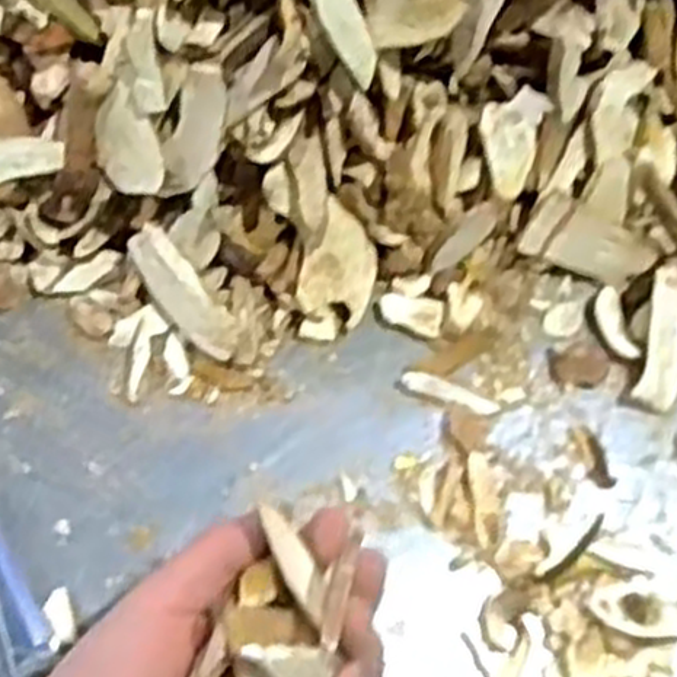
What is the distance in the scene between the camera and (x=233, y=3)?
0.45 meters

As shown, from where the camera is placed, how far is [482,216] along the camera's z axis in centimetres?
49.7

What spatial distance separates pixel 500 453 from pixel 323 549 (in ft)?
0.42

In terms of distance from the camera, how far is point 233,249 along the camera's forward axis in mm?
474

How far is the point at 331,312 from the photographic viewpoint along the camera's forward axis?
495 millimetres

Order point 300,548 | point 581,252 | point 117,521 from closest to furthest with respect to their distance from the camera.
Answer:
1. point 300,548
2. point 117,521
3. point 581,252

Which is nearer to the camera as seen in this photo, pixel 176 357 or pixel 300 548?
pixel 300 548

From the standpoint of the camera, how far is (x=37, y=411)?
47.1cm

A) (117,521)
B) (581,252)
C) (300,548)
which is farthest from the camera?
(581,252)

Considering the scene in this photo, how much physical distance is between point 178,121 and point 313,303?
0.336ft

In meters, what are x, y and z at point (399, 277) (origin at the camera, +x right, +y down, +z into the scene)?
(0.028, -0.029, 0.509)

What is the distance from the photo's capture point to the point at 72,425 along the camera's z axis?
0.47 m

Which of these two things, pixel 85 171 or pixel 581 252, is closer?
pixel 85 171

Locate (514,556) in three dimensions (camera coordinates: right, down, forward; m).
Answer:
(0.069, 0.086, 0.465)

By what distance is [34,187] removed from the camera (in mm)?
477

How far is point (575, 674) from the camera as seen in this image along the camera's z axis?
44.9 centimetres

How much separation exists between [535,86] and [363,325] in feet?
0.44

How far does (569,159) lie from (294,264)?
0.14 metres

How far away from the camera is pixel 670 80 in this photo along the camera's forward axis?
518 mm

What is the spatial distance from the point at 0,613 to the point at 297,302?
17.7 centimetres

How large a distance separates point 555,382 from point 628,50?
15.6 cm

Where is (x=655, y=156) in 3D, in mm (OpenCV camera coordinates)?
(149, -87, 520)
